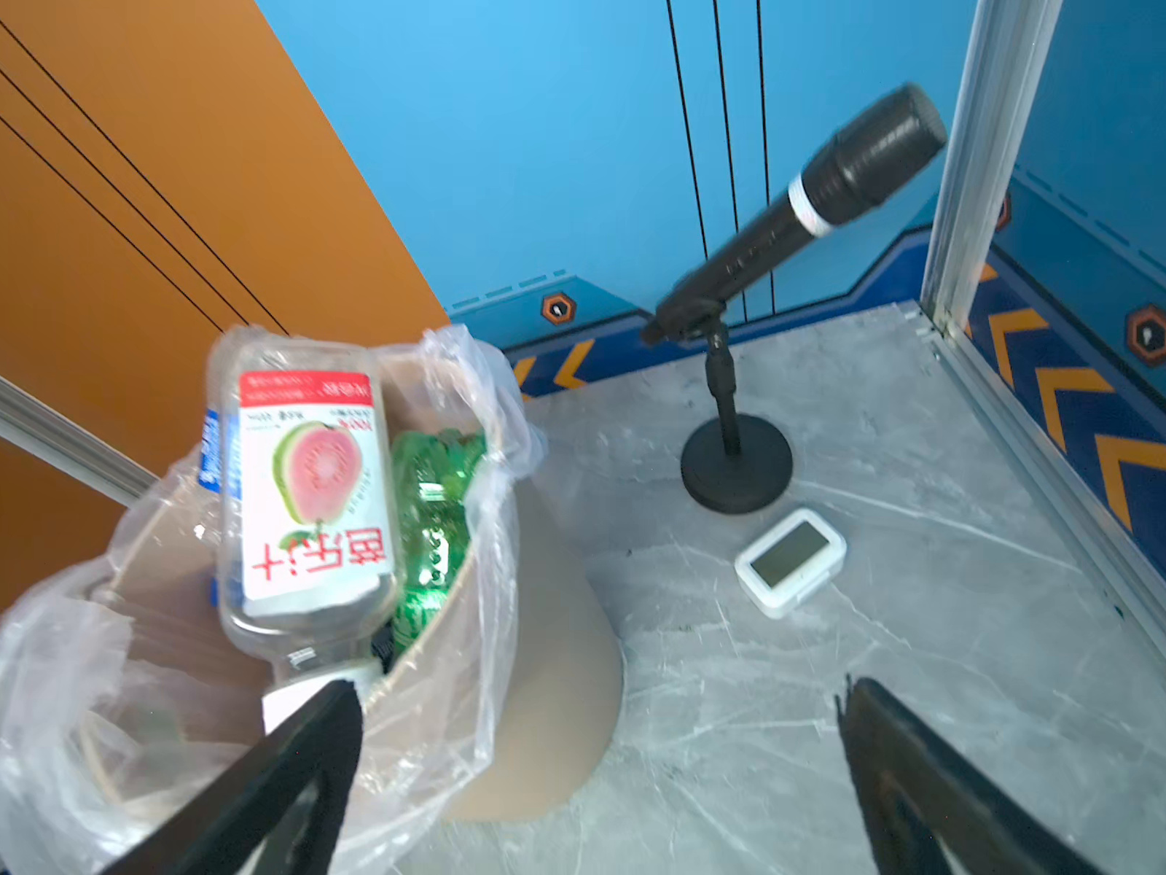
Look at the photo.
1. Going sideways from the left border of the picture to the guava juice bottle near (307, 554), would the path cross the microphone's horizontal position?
no
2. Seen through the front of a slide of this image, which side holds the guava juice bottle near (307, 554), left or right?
left
